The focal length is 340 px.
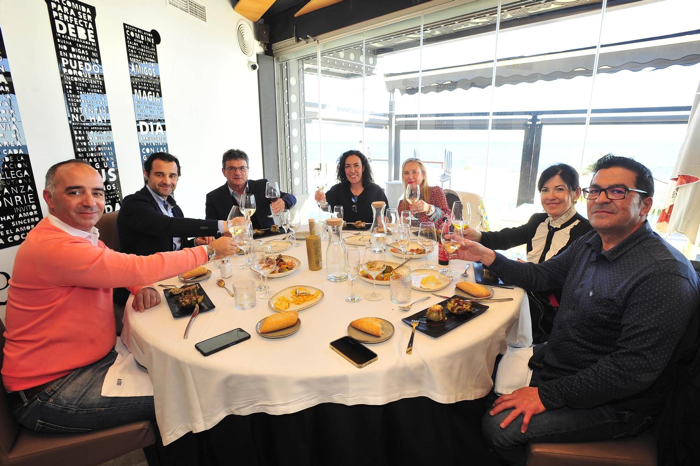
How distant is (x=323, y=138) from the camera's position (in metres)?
5.75

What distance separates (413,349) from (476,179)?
3810 millimetres

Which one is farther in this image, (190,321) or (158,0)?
(158,0)

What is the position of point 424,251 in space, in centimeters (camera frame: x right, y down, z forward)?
(45, 11, 207)

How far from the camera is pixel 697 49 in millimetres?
3043

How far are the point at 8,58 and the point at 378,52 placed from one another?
4030 millimetres

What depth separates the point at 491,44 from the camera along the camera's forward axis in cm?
401

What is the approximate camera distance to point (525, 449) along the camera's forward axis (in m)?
1.21

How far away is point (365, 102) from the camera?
5.23m

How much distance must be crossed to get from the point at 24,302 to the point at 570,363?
220 centimetres

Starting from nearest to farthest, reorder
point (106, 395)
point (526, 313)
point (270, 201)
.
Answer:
point (106, 395)
point (526, 313)
point (270, 201)

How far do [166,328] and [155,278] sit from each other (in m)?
0.27

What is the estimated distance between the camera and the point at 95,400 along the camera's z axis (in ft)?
4.35

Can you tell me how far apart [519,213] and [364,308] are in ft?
12.5

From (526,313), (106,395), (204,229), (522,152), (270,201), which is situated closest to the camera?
(106,395)

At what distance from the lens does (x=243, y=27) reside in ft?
16.9

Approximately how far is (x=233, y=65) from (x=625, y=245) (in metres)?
5.30

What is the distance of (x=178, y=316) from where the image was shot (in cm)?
141

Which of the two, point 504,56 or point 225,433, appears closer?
point 225,433

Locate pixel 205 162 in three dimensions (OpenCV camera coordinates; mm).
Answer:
(-1963, -954, 4695)

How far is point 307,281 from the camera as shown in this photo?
1.74 metres

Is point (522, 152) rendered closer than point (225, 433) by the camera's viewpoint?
No

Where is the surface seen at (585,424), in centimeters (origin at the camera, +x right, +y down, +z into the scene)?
(79, 64, 116)
